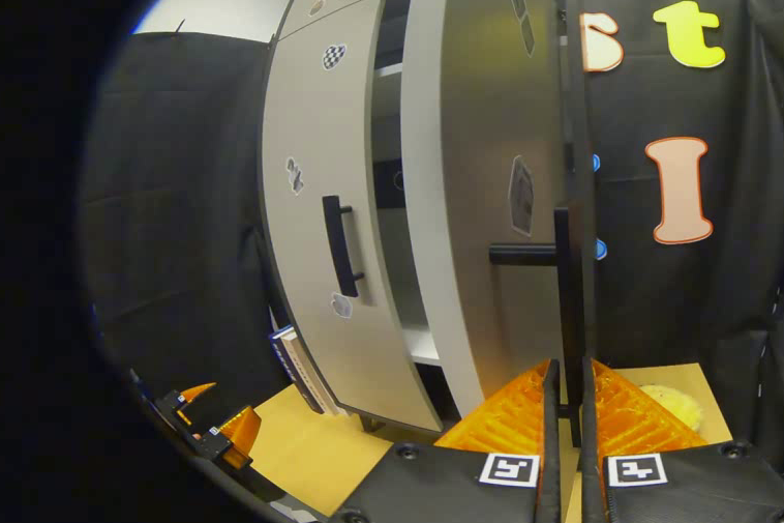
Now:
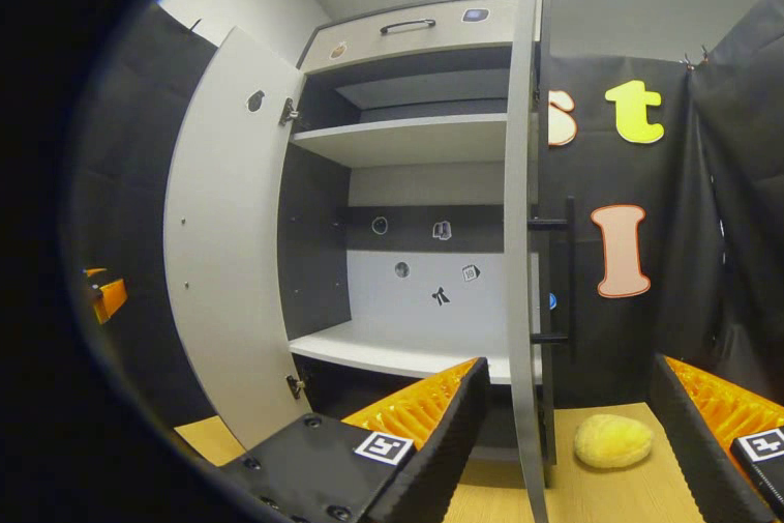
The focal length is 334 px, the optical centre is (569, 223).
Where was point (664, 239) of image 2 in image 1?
[728, 179]
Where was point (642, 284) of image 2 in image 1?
[704, 229]
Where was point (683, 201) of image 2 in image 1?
[749, 136]
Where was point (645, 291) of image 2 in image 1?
[707, 237]
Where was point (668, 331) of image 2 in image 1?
[728, 284]
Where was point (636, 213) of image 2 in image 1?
[697, 147]
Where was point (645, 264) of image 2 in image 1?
[707, 206]
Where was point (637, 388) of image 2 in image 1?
[690, 347]
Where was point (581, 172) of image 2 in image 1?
[632, 100]
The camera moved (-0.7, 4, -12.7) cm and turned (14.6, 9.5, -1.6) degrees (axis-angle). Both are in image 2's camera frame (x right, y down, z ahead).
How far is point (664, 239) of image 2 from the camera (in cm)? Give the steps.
Same point in image 1: (728, 179)
Lens distortion: too large to triangulate
Depth by eye ≈ 106.6 cm
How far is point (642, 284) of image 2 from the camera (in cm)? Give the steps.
Same point in image 1: (704, 229)
Lens distortion: too large to triangulate
Depth by eye ≈ 103.4 cm
